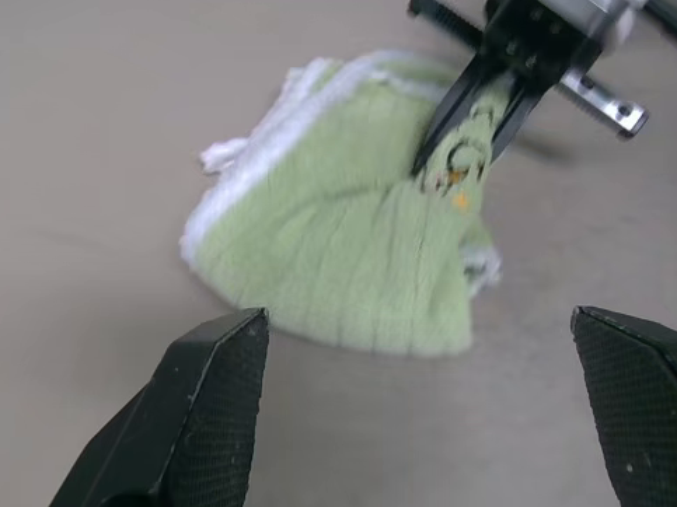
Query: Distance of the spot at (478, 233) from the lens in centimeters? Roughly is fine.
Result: 23cm
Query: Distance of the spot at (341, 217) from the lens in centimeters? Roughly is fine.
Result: 24cm
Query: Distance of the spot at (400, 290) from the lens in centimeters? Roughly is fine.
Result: 22cm
